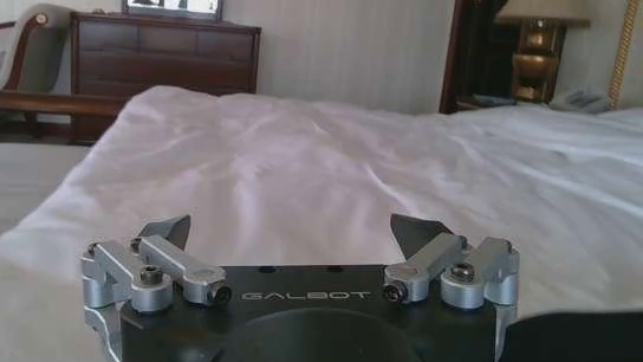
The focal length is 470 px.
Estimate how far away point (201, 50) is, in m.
2.916
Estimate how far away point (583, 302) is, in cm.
42.1
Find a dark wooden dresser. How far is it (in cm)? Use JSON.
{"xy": [127, 53], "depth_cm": 283.9}
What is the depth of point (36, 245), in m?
0.396
